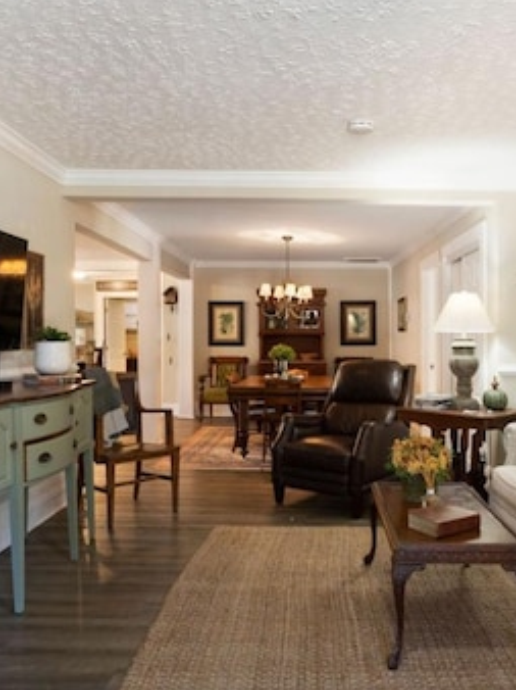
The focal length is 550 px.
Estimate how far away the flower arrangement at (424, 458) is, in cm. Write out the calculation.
Edges: (389, 461), (450, 461)
Actual span ≈ 26.0 cm
Span in the image = 450 − 389 = 61 px
Distance = focal length × actual span / span in the image = 550 × 26.0 / 61 = 234.4 cm
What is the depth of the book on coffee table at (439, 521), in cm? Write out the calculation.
Edges: (407, 521), (480, 521)
Actual span ≈ 28.4 cm
Span in the image = 480 − 407 = 73 px
Distance = focal length × actual span / span in the image = 550 × 28.4 / 73 = 214.0 cm
